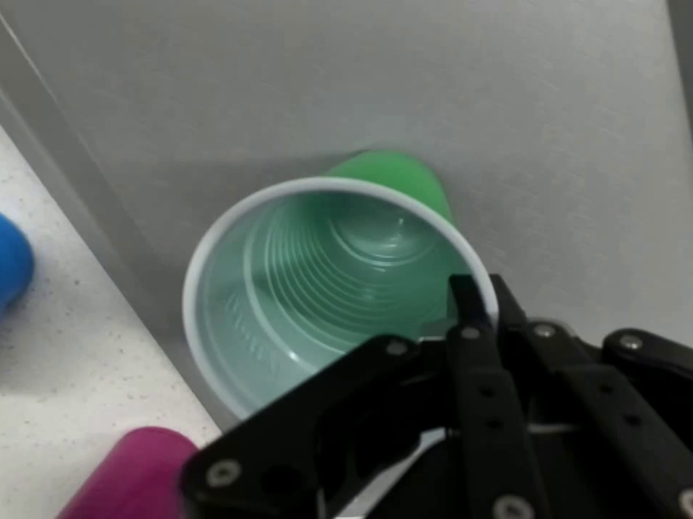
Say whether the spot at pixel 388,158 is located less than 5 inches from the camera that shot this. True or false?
False.

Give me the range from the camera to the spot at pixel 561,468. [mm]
84

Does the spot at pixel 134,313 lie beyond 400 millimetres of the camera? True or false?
False.

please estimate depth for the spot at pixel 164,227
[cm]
27.6

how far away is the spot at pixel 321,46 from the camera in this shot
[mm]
231

